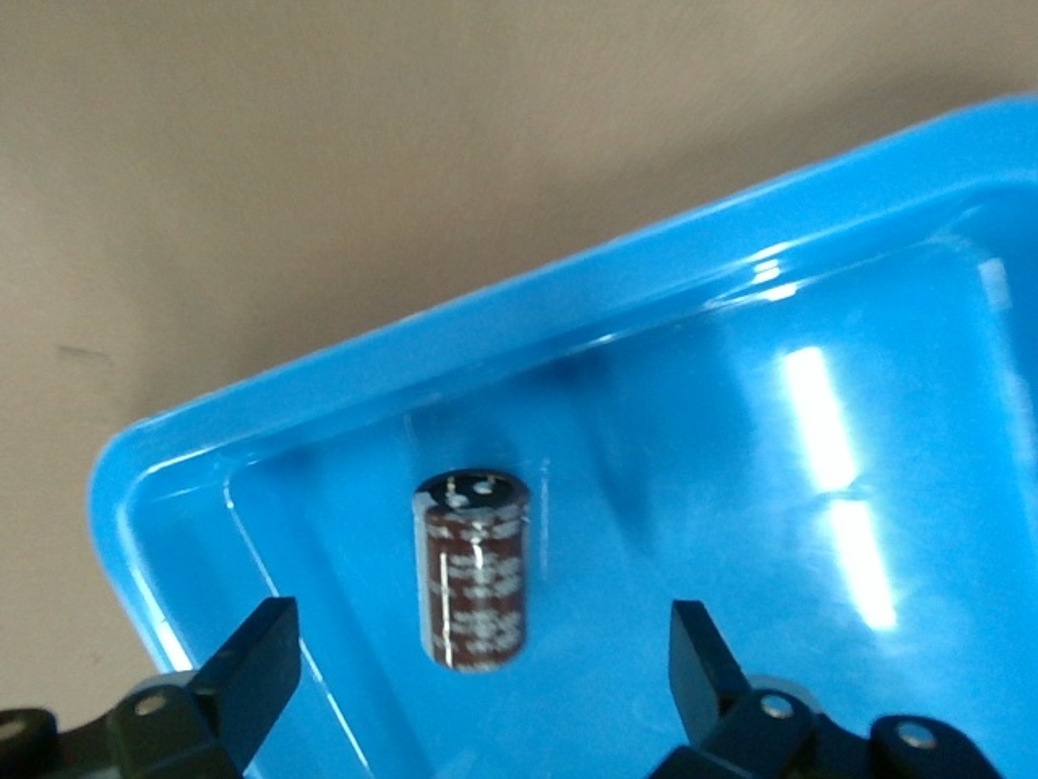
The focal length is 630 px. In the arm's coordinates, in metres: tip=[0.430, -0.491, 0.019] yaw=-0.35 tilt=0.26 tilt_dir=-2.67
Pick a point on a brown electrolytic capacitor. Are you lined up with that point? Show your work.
Brown electrolytic capacitor: pixel (474, 568)
Spot straight below the gripper: (484, 634)
Offset right in the image: about -0.002 m
Offset up in the image: about 0.020 m
Image right, in the arm's axes = (cos(yaw), sin(yaw)) = (cos(-0.35), sin(-0.35)) = (0.939, -0.343)
Image up, in the arm's axes = (-sin(yaw), cos(yaw)) = (0.343, 0.939)
Move = offset right * image right + offset up * image up = -0.002 * (0.939, -0.343) + 0.020 * (0.343, 0.939) = (0.005, 0.019) m
Target = tip + move = (0.430, -0.491) + (0.005, 0.019) = (0.435, -0.472) m
Distance to move = sqrt(0.005^2 + 0.019^2) = 0.01965 m
Lined up (within 0.02 m)? 0.01965 < 0.02, so yes
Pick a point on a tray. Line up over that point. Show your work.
Tray: pixel (488, 310)
Spot straight below the gripper: (484, 634)
Offset right in the image: about 0.006 m
Offset up in the image: about 0.086 m
Image right, in the arm's axes = (cos(yaw), sin(yaw)) = (cos(-0.35), sin(-0.35)) = (0.939, -0.343)
Image up, in the arm's axes = (-sin(yaw), cos(yaw)) = (0.343, 0.939)
Move = offset right * image right + offset up * image up = 0.006 * (0.939, -0.343) + 0.086 * (0.343, 0.939) = (0.035, 0.079) m
Target = tip + move = (0.430, -0.491) + (0.035, 0.079) = (0.465, -0.412) m
Distance to move = sqrt(0.035^2 + 0.079^2) = 0.086 m
Lined up to begin with (within 0.02 m)? 0.086 >= 0.02, so no
